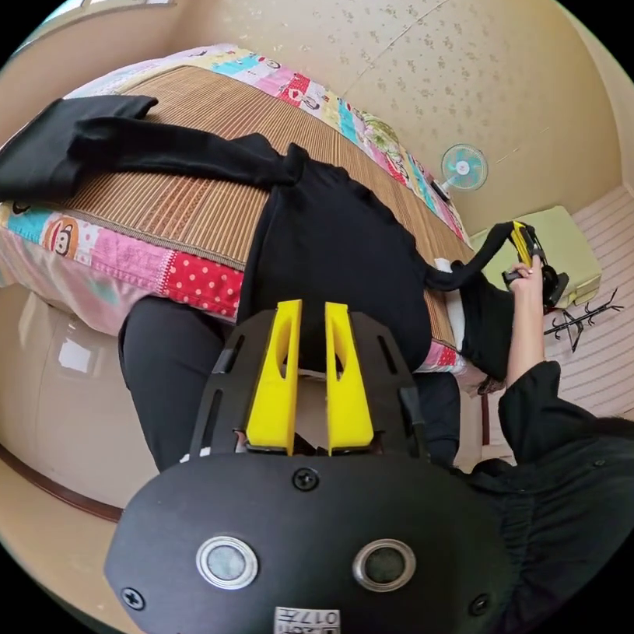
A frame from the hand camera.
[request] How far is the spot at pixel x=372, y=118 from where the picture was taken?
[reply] 54.1 inches
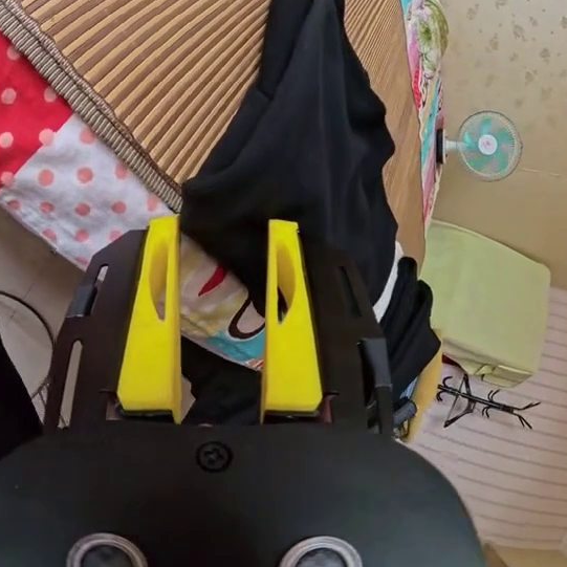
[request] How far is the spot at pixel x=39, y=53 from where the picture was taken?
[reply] 3.8 inches
